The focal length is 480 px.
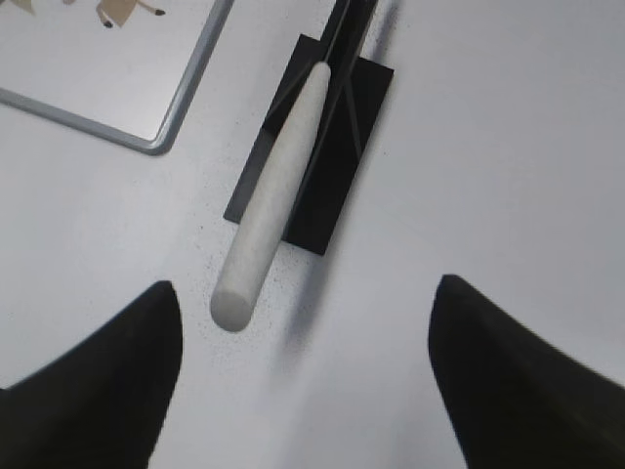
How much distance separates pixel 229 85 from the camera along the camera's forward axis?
0.37 metres

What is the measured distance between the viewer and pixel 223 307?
19.5 centimetres

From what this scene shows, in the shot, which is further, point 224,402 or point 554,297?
point 554,297

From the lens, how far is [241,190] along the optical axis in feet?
1.15

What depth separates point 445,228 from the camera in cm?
36.0

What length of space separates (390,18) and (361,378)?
27.7cm

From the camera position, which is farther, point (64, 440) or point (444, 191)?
point (444, 191)

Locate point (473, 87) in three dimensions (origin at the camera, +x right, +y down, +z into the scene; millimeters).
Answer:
(125, -102, 379)

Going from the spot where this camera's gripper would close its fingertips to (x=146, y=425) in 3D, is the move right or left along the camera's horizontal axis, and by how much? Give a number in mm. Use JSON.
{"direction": "left", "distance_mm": 33}

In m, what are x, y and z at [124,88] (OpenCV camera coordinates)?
(-0.140, -0.095, 0.356)

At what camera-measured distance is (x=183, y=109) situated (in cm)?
35.9

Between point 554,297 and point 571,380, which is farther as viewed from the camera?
point 554,297

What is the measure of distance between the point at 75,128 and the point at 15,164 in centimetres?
4.9

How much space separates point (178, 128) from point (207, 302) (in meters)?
0.13

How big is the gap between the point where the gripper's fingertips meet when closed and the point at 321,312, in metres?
0.23

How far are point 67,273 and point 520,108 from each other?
1.177ft

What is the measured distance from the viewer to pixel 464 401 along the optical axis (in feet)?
0.34

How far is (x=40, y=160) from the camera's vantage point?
34.7 cm

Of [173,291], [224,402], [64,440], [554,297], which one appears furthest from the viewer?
[554,297]

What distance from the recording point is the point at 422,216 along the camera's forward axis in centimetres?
36.1

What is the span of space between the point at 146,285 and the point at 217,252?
5.3 centimetres

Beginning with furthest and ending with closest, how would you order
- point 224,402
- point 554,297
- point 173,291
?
point 554,297
point 224,402
point 173,291

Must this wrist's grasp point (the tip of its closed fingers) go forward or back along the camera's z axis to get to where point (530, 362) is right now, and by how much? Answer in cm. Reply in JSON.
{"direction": "back", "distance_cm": 4.0}

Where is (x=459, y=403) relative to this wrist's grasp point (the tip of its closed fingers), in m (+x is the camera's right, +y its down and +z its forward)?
(0.033, 0.015, -0.016)

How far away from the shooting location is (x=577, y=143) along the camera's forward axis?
0.38 m

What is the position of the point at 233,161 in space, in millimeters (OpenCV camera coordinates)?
(-60, -41, 358)

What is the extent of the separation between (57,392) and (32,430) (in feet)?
0.03
